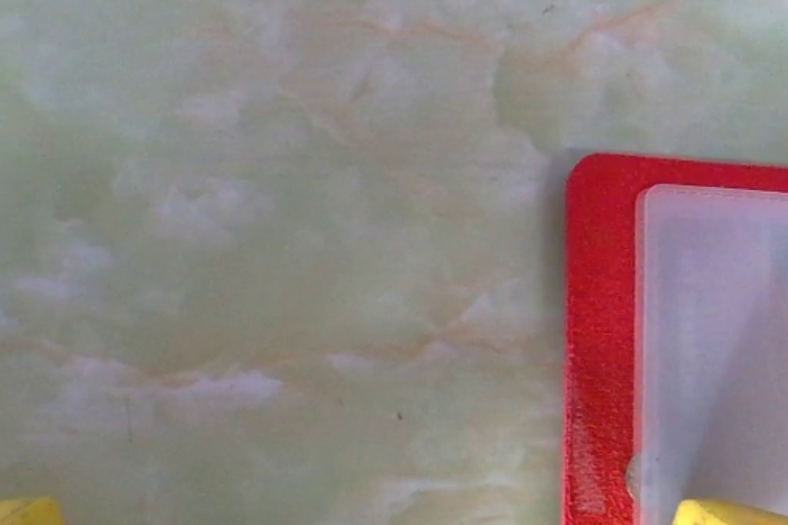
sideways move to the red card at (746, 243) = right 6.8 cm
the red card at (746, 243) ahead of fingertips along the gripper's axis = 3.2 cm
TCP vertical move in camera frame for the red card at (746, 243) = up
